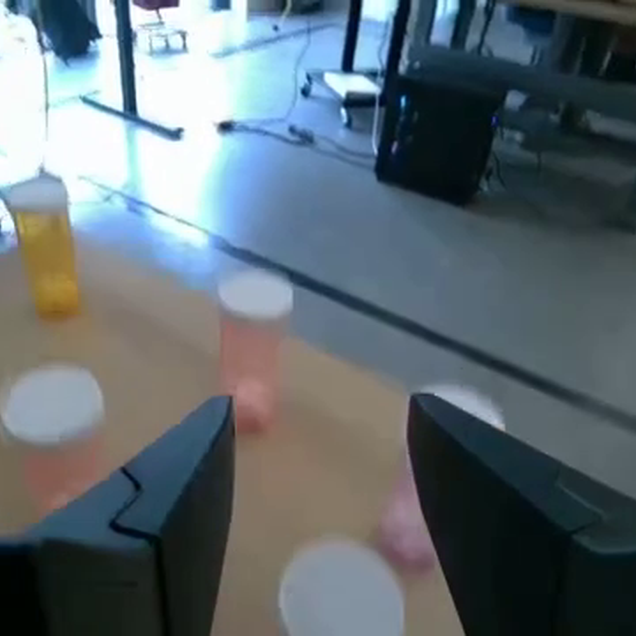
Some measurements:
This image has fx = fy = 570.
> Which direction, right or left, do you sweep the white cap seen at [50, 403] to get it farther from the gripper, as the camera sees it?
left
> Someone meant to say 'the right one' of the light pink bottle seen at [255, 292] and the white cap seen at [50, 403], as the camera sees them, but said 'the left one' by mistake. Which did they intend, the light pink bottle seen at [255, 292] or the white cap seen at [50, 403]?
the light pink bottle
